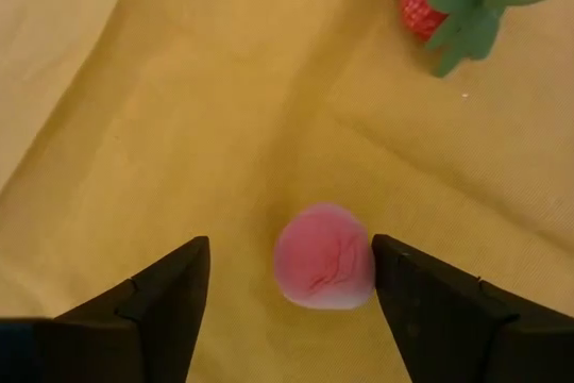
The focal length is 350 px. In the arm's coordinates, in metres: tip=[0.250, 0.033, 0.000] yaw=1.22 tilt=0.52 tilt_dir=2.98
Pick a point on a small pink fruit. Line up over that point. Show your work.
Small pink fruit: at (324, 256)
Going straight down, the gripper lands at: (283, 255)
Gap right in the picture: about 0.012 m
Gap up in the picture: about -0.001 m
Picture right, in the arm's axes = (cos(yaw), sin(yaw)) = (cos(1.22), sin(1.22)) = (0.344, 0.939)
Picture up, in the arm's axes = (-sin(yaw), cos(yaw)) = (-0.939, 0.344)
Move = gap right * picture right + gap up * picture up = 0.012 * (0.344, 0.939) + (-0.001) * (-0.939, 0.344) = (0.005, 0.011) m
Target = tip + move = (0.250, 0.033) + (0.005, 0.011) = (0.255, 0.044) m
Length of the move = sqrt(0.005^2 + 0.011^2) = 0.012 m
Lined up before the move (within 0.02 m)? 0.012 < 0.02, so yes
